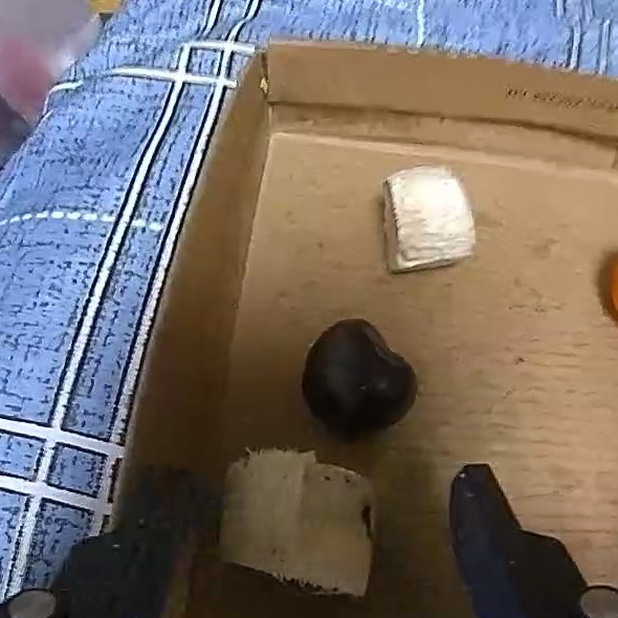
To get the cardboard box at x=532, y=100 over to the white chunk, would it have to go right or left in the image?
Left.

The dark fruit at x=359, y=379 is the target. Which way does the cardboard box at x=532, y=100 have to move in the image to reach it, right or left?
Left.

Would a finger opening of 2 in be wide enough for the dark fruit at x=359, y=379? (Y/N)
Y.

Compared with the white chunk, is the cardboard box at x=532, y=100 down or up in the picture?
Up.

